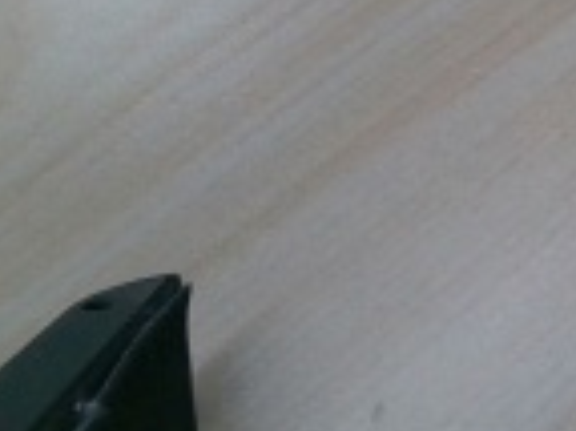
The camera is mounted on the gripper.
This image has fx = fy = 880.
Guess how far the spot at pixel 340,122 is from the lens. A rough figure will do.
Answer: That's 132 mm.
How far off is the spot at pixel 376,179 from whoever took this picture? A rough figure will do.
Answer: About 126 mm.
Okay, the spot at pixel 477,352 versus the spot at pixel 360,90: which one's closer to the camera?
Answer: That's the spot at pixel 477,352.
